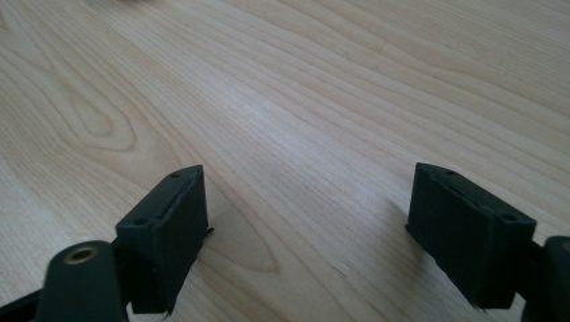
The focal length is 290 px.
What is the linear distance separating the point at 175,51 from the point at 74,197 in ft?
0.273

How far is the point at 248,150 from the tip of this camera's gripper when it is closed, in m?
0.027

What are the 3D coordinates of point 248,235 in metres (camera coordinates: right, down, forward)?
(-0.012, 0.025, 0.101)

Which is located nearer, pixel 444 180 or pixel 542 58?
pixel 444 180

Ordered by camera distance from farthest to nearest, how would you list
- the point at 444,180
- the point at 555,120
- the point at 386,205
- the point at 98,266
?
the point at 555,120 > the point at 386,205 > the point at 444,180 > the point at 98,266

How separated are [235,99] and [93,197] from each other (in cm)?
6.8

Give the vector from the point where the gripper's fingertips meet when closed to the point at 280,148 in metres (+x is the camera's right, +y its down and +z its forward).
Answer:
(-0.010, -0.014, 0.006)

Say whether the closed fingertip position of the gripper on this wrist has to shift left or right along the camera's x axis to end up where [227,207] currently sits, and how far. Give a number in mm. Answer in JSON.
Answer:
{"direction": "left", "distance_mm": 29}

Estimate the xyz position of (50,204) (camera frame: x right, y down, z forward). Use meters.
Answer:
(-0.085, 0.016, 0.106)

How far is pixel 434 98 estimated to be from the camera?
13.3 centimetres

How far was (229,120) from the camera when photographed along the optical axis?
0.411ft

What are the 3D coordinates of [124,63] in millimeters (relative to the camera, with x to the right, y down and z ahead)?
(-78, -48, 143)

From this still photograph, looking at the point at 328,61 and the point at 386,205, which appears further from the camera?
the point at 328,61

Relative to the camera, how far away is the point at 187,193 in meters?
0.076

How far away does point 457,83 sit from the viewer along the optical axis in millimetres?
138

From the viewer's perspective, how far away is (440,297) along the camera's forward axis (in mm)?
91

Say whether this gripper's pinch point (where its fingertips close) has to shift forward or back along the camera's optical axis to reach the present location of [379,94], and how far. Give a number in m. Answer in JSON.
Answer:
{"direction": "forward", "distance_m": 0.021}

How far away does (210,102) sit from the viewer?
13.0 centimetres

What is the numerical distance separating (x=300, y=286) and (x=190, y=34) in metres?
0.136

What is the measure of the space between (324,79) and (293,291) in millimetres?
94

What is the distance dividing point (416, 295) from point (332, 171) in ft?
0.164

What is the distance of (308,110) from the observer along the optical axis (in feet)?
0.421

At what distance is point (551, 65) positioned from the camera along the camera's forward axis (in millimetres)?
145

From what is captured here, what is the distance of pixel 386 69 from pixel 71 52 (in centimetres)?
15.8

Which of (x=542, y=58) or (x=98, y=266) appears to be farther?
(x=542, y=58)

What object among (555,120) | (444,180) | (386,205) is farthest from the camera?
(555,120)

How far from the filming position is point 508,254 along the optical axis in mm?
62
